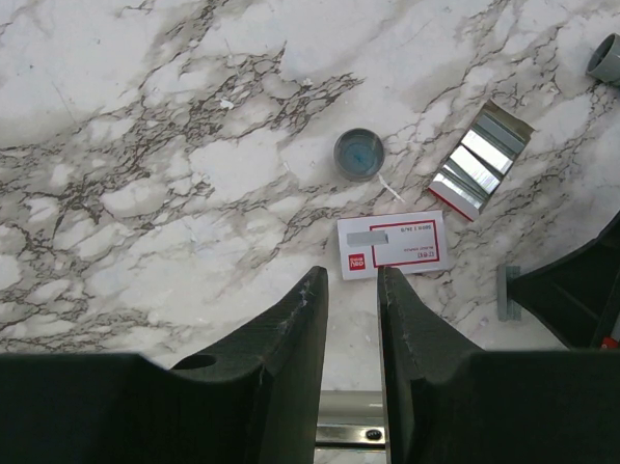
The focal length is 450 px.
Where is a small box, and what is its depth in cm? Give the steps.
Position in the image: (399, 240)
Edges: (340, 250), (444, 239)
Apparent size = sqrt((444 - 340)**2 + (250 - 239)**2) = 105 px
Actual size ~ 6.7 cm
Depth = focal length * actual size / apparent size = 450 * 6.7 / 105 = 28.7 cm
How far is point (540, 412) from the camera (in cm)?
3.2
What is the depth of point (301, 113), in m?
0.300
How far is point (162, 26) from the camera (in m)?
0.297
